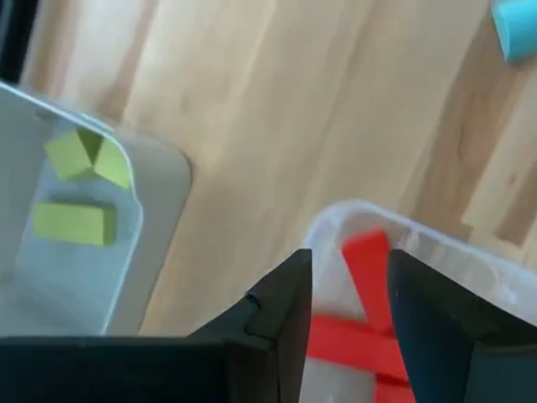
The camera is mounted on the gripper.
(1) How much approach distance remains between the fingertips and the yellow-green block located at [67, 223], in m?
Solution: The yellow-green block located at [67, 223] is 0.161m ahead.
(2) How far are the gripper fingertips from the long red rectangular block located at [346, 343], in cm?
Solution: Around 16.3cm, I'd say.
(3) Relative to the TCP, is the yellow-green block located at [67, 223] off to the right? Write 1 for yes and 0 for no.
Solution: 0
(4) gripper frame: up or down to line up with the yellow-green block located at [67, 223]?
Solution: Go down.
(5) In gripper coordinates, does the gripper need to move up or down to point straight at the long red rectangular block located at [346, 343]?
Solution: Move down.
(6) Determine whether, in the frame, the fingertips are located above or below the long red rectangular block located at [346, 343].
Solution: In the frame, the fingertips are above the long red rectangular block located at [346, 343].
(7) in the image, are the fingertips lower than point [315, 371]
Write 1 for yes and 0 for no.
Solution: 0.
